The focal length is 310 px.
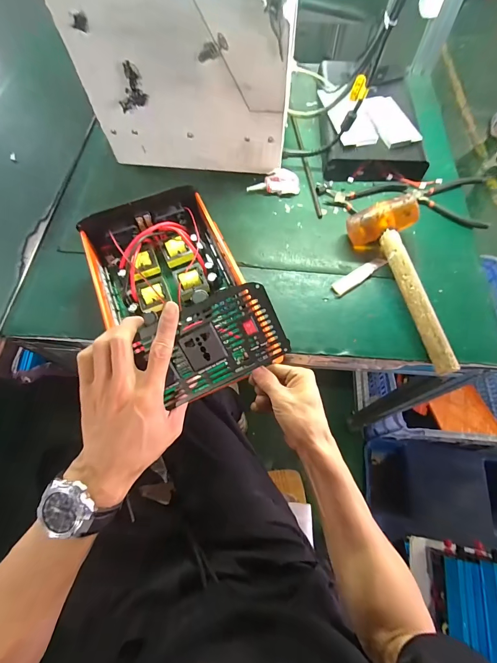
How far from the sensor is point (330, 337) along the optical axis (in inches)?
18.07

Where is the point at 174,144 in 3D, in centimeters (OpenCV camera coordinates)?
(-13.2, -33.2, 55.3)

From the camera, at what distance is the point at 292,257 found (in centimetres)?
52.0

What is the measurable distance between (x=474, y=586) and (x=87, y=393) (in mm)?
735

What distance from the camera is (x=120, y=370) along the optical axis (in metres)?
0.287

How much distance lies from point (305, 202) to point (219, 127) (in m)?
0.192

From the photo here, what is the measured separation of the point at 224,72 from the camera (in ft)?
1.460

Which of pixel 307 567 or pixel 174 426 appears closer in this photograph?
pixel 174 426

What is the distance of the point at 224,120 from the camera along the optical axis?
20.11 inches

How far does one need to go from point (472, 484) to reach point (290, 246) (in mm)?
876

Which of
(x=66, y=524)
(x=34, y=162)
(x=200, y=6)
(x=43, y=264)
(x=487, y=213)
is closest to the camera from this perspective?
(x=66, y=524)

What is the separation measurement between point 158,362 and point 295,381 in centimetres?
18.8

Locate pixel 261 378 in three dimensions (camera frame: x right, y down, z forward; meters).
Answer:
(0.017, 0.062, 0.410)

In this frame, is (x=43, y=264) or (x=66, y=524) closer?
(x=66, y=524)

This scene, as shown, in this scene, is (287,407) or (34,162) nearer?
(287,407)

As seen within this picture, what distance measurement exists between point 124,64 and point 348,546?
70.1cm

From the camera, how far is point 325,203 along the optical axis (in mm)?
565

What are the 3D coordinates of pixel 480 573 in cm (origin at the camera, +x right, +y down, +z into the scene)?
(42.1, 44.0, 56.4)

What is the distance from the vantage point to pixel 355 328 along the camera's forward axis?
0.463m

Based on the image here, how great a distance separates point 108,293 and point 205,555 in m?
0.409

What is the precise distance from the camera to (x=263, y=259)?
517mm

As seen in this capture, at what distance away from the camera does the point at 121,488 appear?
294mm

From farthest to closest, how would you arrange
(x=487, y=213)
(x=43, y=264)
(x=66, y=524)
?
(x=487, y=213) > (x=43, y=264) > (x=66, y=524)
